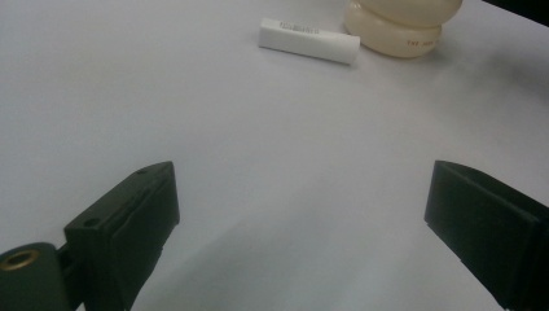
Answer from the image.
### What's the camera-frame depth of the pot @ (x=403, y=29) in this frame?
259 mm from the camera.

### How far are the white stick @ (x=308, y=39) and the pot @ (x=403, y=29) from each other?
That's roughly 93 mm.

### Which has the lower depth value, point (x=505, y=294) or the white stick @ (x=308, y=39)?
Should be point (x=505, y=294).

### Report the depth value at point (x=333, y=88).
Estimated at 233 mm.

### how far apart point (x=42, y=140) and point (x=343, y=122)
Best guess: 187 mm.

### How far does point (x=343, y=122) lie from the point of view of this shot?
Its depth is about 206 mm.

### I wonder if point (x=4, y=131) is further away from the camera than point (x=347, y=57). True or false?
false

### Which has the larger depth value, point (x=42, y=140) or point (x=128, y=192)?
The more distant is point (x=42, y=140).

